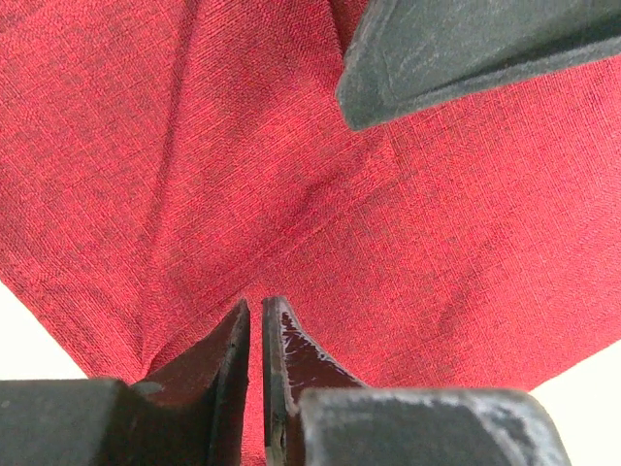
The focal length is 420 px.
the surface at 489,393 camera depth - 3.4 cm
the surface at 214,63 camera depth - 14.9 cm
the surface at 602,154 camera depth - 17.6 cm
